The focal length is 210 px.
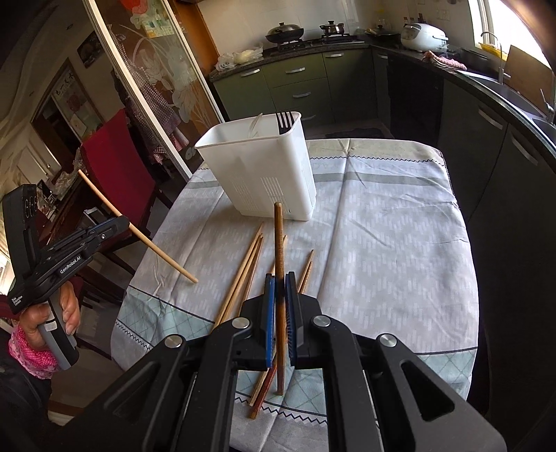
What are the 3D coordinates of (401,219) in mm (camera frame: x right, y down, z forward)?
(189, -16, 284)

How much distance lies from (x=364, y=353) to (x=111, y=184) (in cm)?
116.0

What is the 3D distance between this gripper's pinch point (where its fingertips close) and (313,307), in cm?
4.1

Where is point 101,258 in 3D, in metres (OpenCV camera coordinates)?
(-1.895, 0.317, 1.731)

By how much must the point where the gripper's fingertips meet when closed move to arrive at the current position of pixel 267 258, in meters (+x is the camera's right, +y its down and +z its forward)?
(-0.014, 0.006, 0.186)

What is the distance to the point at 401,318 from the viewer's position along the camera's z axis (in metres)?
0.208

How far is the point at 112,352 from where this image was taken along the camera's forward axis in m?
0.278

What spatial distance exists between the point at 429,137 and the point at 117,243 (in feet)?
6.120

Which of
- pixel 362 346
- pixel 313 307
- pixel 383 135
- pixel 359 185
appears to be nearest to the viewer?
pixel 362 346

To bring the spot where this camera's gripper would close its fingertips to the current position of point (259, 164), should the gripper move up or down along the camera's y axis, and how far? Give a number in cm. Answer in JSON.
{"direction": "up", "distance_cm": 11.6}

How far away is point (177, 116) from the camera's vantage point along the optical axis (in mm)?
966

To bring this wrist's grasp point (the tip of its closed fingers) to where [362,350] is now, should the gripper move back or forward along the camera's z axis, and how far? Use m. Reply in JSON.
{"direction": "back", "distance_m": 0.062}

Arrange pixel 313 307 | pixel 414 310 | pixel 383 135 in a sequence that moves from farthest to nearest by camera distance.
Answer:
pixel 383 135
pixel 414 310
pixel 313 307

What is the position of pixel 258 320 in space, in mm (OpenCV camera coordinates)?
(-8, 38, 85)

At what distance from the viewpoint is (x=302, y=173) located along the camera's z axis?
0.263 m

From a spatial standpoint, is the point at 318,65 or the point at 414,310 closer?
the point at 414,310

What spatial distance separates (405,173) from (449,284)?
0.218 meters

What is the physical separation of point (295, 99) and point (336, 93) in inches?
13.35

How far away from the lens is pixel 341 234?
29.8cm

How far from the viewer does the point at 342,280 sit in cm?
25.8

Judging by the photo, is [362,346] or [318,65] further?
[318,65]

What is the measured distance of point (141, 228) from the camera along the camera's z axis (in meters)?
1.070

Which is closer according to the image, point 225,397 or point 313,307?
point 225,397

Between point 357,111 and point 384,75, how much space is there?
48.1cm

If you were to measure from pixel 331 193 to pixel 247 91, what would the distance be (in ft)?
4.971

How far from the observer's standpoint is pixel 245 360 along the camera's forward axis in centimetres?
6.5

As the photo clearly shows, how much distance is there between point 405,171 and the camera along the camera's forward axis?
0.335 m
